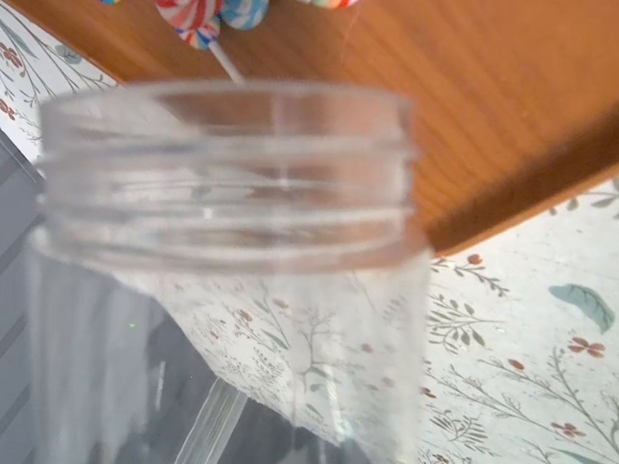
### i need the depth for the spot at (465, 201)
0.158 m

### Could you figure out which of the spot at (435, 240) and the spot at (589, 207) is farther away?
the spot at (435, 240)

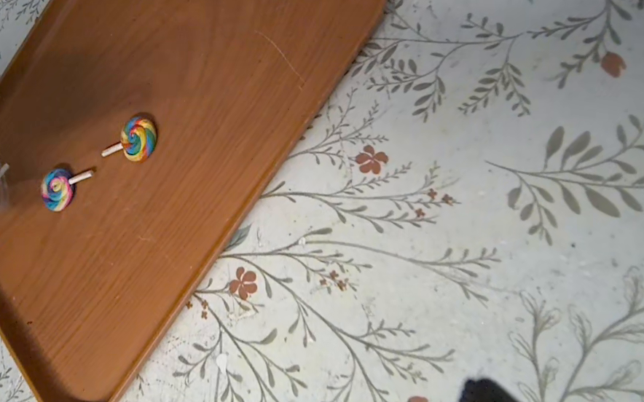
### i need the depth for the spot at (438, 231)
0.244 m

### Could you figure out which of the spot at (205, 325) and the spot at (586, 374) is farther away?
the spot at (205, 325)

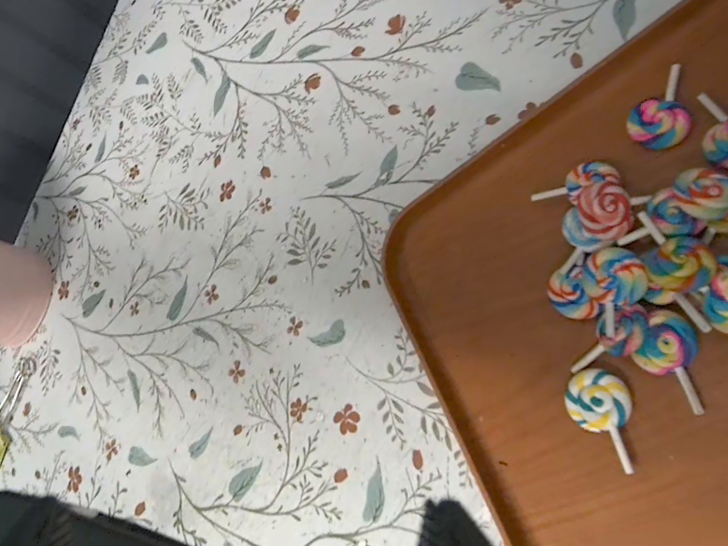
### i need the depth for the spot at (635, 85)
0.352 m

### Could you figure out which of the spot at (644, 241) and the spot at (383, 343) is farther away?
the spot at (383, 343)

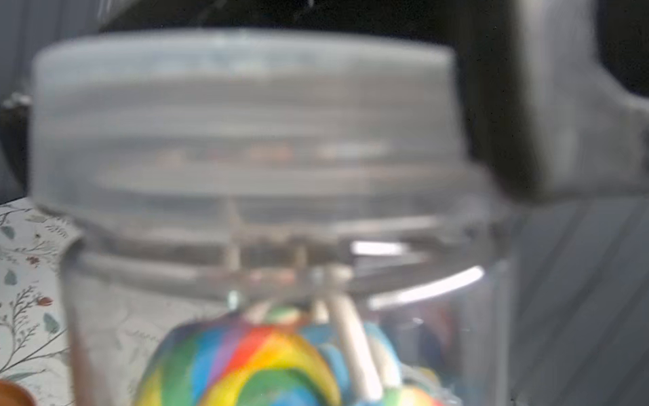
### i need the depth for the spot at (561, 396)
0.658 m

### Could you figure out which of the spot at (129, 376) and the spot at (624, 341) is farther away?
the spot at (624, 341)

